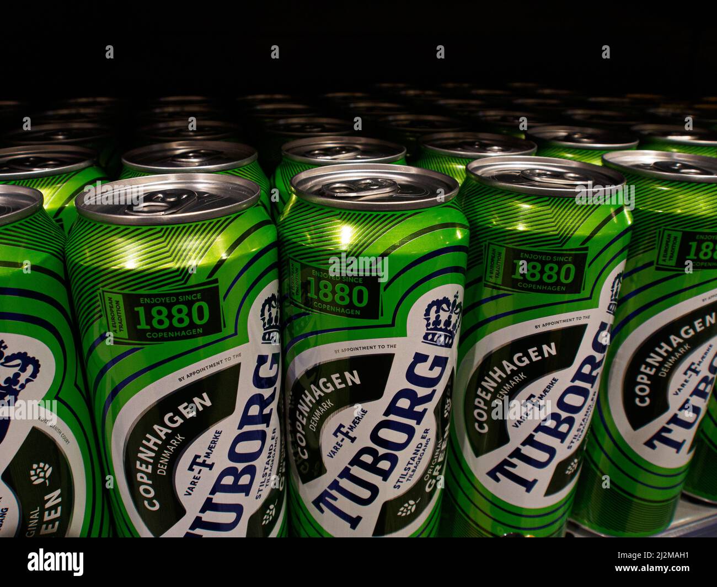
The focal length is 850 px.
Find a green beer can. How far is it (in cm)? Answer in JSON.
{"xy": [530, 340], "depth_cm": 28.5}
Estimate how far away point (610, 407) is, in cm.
32.2
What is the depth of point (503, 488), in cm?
31.0
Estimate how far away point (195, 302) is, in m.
0.248
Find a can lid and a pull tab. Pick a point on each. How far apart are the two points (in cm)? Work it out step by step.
Can lid: pixel (166, 199), depth: about 27.1 cm
Pull tab: pixel (360, 187), depth: about 28.6 cm
Gap in the image plane: about 6.2 cm
Depth gap = 28.6 - 27.1 = 1.5 cm
Total distance = sqrt(gap in the image plane^2 + depth gap^2) = sqrt(6.2^2 + 1.5^2) = 6.4 cm
